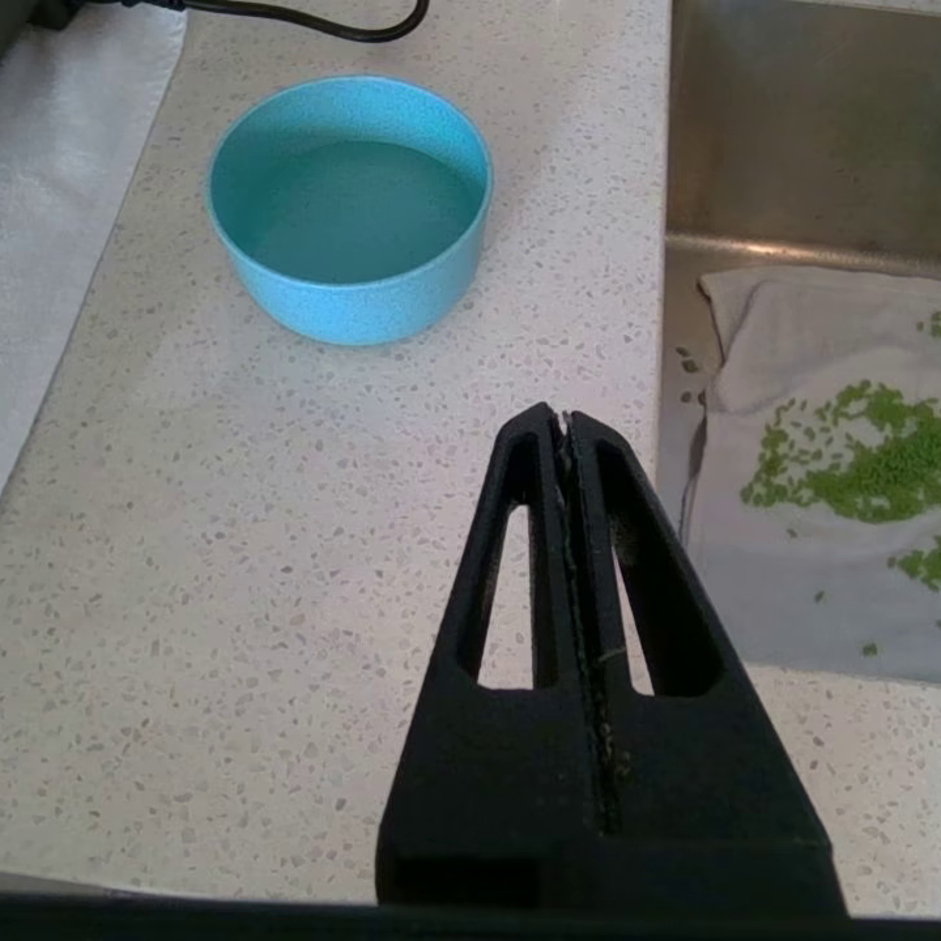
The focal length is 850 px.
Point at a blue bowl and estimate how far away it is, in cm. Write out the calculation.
Position in the image: (348, 191)
Edge pixels: (321, 339), (370, 76)
Span in the image = √((370 - 321)² + (339 - 76)²) = 268 px
True span ≈ 11.5 cm
Distance = focal length · true span / span in the image = 850 · 11.5 / 268 = 36.5 cm
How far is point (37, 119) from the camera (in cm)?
40.0
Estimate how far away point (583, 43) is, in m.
0.447
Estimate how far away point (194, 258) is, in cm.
38.4
